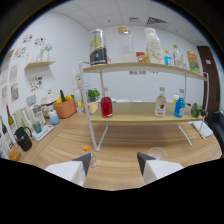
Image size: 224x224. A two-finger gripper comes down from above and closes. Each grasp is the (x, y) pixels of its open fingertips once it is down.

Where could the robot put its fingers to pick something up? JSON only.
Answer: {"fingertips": [[82, 155], [93, 151]]}

